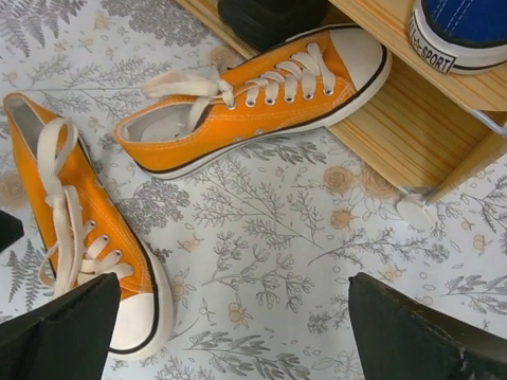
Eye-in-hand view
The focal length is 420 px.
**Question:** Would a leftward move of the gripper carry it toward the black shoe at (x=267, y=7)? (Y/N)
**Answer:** N

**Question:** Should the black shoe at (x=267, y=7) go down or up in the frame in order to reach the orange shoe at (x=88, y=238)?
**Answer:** down

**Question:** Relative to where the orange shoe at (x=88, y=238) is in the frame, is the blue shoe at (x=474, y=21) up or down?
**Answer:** up

